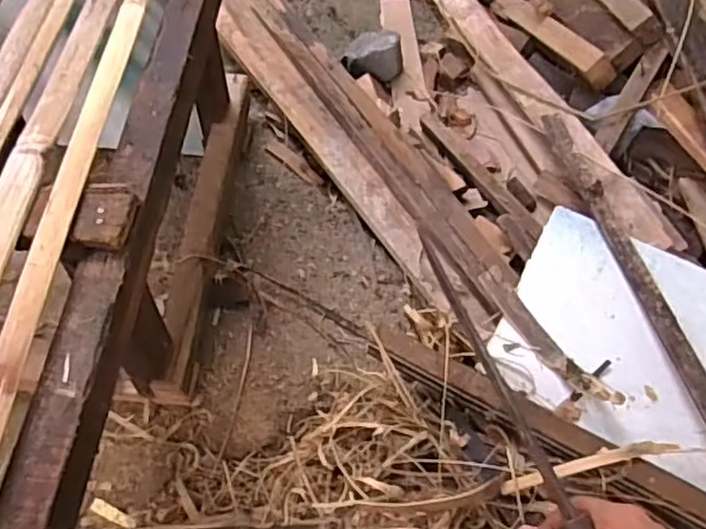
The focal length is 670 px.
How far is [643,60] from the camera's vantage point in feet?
3.508

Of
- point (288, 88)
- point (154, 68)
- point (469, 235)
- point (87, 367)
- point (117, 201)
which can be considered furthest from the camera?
point (288, 88)

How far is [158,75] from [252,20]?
0.540m

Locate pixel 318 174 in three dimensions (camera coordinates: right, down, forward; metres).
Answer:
(-0.057, -0.149, 1.117)

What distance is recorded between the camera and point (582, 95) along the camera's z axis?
1.097m

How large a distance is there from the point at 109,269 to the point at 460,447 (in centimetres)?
46.2

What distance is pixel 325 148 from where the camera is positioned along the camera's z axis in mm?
1099

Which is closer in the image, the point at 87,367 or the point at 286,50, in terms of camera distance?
the point at 87,367

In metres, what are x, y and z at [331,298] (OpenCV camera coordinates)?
(-0.032, 0.051, 0.995)

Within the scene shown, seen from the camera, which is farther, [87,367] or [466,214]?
[466,214]

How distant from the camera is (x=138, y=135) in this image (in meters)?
0.704

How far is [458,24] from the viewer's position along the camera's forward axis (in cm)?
124.2

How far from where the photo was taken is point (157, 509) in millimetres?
840

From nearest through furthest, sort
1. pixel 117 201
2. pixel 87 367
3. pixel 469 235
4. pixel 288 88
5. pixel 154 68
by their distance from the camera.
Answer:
pixel 87 367 < pixel 117 201 < pixel 154 68 < pixel 469 235 < pixel 288 88

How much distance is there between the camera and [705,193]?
3.384ft

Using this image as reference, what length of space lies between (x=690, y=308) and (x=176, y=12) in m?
0.754

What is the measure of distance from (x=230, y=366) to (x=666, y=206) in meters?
0.715

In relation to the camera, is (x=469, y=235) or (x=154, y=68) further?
(x=469, y=235)

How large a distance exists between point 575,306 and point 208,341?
51.4 cm

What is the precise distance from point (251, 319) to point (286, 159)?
0.997 feet

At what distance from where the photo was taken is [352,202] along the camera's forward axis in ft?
3.475

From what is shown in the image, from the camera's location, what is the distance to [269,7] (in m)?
1.253

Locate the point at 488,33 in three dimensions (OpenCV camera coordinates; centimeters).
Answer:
(23.8, -40.3, 118.7)
